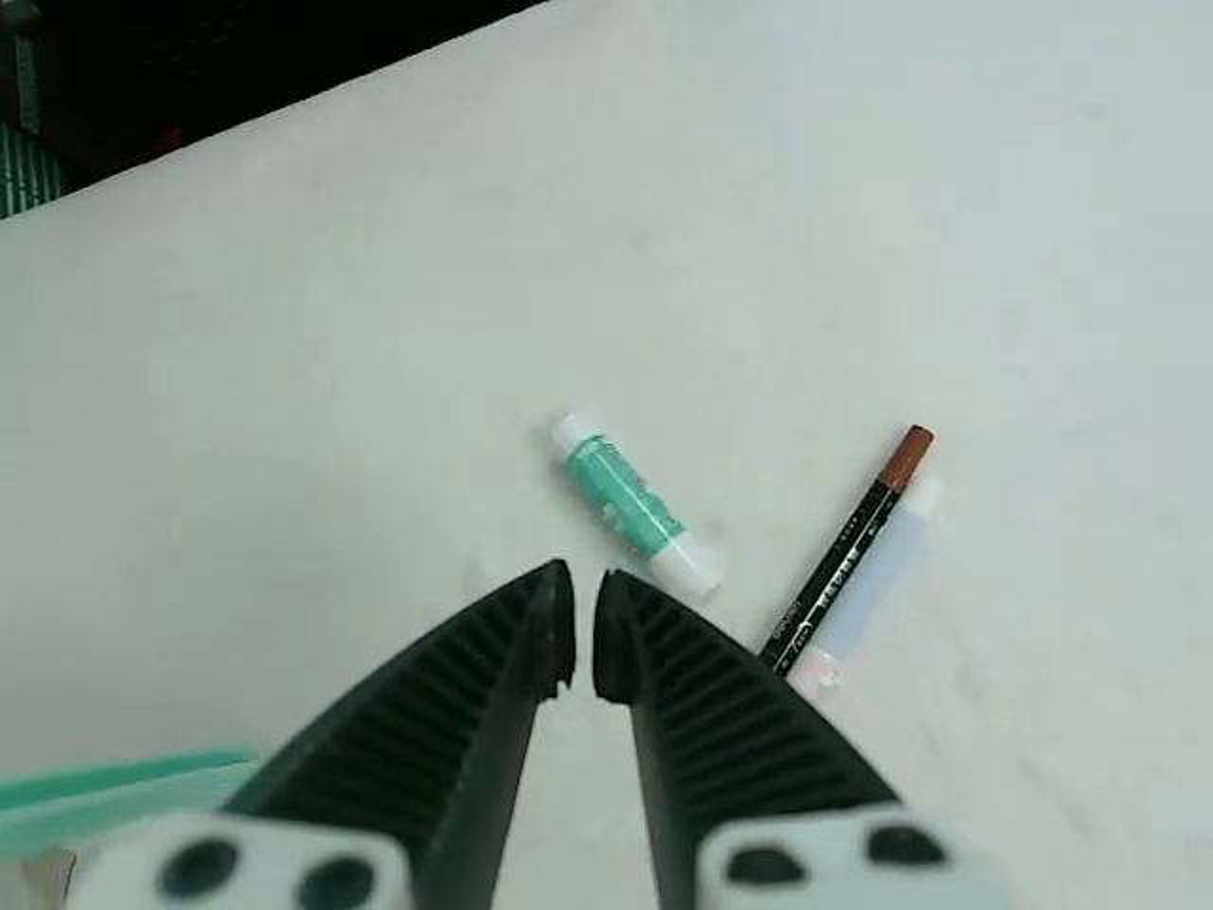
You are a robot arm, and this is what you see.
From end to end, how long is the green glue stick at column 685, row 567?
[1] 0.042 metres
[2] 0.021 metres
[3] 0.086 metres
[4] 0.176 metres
3
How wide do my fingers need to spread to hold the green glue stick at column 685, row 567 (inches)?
0.8 inches
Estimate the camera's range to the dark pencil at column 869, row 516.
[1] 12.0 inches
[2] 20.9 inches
1
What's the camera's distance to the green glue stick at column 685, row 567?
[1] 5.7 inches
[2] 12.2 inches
2
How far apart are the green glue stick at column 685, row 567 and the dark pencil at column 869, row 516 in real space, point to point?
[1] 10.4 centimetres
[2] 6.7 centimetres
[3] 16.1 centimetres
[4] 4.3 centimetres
2
